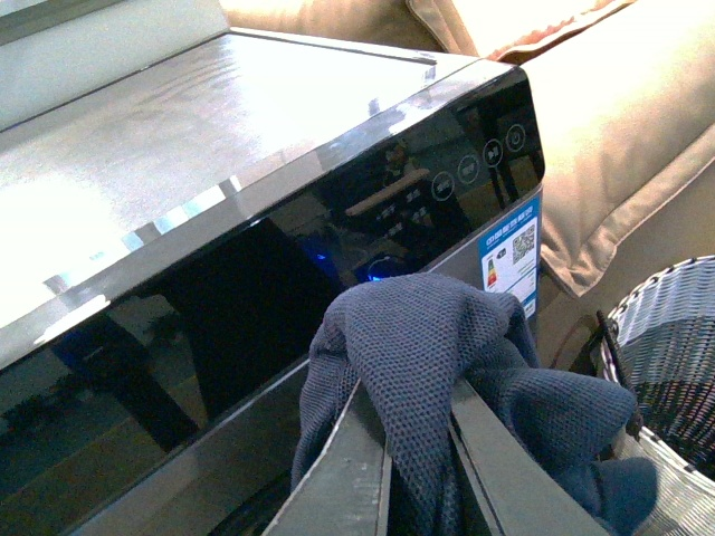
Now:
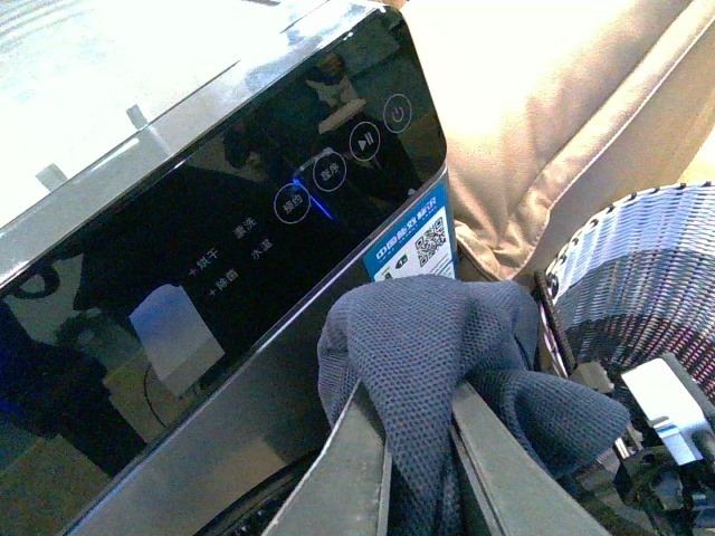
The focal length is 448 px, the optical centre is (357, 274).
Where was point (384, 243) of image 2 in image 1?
[493, 233]
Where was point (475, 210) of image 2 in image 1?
[552, 234]
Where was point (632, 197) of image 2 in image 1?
[692, 261]
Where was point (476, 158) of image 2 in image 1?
[556, 194]
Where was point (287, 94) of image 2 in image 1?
[450, 112]
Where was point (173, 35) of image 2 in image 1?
[355, 78]
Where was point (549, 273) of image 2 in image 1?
[610, 317]
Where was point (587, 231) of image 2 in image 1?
[647, 287]
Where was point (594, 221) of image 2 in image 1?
[655, 278]
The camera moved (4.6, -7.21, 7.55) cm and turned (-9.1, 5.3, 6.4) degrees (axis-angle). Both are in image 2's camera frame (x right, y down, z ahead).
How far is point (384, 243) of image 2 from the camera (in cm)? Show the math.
Match in image 1: (493, 233)
Lens distortion: small
Corrected for the turn = (493, 233) rotated by (9.1, -5.3, -6.4) degrees = (443, 149)
Disparity in y = 149 − 243 = -94 px
Pixels from centre = 149 − 274 = -125 px
Depth = (focal length × move down − pixels from centre × move ahead) / disparity = (448 × (-7.21) − (-125) × 7.55) / (-94) = (-3230.08 − (-943.75)) / (-94) = -2286.33 / (-94) = 24.3 cm
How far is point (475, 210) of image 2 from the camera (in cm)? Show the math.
Match in image 1: (552, 234)
Lens distortion: small
Corrected for the turn = (552, 234) rotated by (9.1, -5.3, -6.4) degrees = (500, 144)
Disparity in y = 144 − 210 = -66 px
Pixels from centre = 144 − 274 = -130 px
Depth = (focal length × move down − pixels from centre × move ahead) / disparity = (448 × (-7.21) − (-130) × 7.55) / (-66) = (-3230.08 − (-981.5)) / (-66) = -2248.58 / (-66) = 34.1 cm
